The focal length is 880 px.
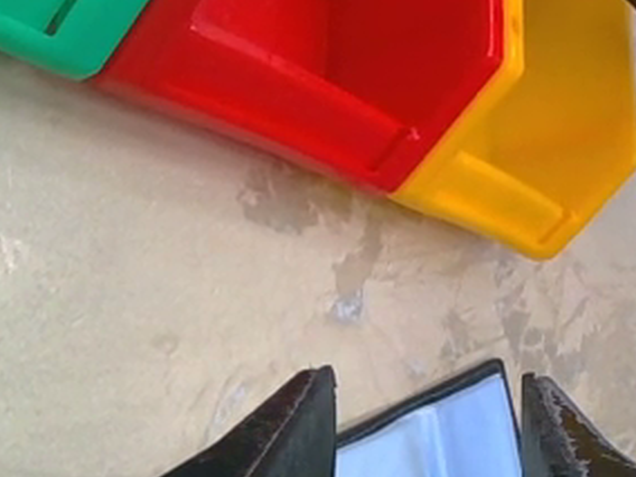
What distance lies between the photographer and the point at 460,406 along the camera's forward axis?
0.38 m

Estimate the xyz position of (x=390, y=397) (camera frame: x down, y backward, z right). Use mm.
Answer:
(64, -350, 30)

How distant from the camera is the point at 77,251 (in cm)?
26.2

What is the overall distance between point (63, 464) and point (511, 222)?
0.675ft

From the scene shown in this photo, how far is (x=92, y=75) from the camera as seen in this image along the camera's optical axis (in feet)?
0.81

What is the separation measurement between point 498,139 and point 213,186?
6.93 inches

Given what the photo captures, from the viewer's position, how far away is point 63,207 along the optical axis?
0.856ft

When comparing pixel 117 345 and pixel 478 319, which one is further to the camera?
pixel 478 319

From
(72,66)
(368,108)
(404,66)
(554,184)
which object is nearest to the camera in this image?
(72,66)

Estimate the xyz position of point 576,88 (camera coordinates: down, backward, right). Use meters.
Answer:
(-0.071, -0.399, 0.122)

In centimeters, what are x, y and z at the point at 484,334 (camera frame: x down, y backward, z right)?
(4.6, -40.7, 7.9)

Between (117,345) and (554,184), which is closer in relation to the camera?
(117,345)

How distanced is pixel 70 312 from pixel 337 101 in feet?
0.33

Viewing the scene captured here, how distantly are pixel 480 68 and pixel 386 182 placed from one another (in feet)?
0.18

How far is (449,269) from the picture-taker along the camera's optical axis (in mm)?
392

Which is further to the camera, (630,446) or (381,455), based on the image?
(630,446)

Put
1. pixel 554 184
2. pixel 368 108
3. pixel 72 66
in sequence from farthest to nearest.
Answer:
pixel 554 184 → pixel 368 108 → pixel 72 66

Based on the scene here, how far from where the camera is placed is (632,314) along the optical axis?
1.754 ft

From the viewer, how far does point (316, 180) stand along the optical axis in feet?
1.11

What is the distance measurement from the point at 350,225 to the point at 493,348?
4.34 inches

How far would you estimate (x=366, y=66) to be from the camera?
0.33 m

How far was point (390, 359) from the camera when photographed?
354 mm

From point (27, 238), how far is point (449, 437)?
0.19m
